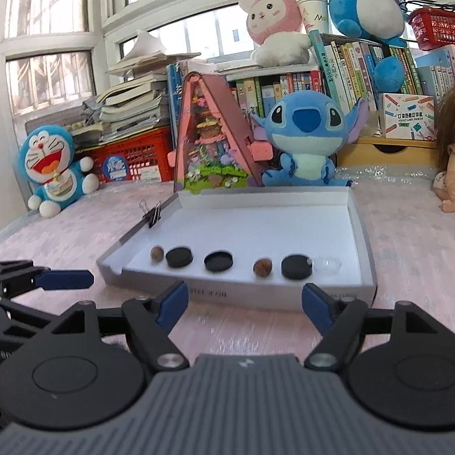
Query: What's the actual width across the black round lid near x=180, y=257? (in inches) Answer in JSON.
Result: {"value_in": 1.3}
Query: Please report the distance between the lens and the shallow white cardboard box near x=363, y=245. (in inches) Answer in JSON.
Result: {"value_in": 10.6}
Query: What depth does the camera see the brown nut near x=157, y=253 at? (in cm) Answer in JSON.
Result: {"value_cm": 32.1}
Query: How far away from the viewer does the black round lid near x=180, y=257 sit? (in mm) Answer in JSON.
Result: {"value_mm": 308}
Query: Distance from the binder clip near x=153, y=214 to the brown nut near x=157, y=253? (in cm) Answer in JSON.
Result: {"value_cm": 8.7}
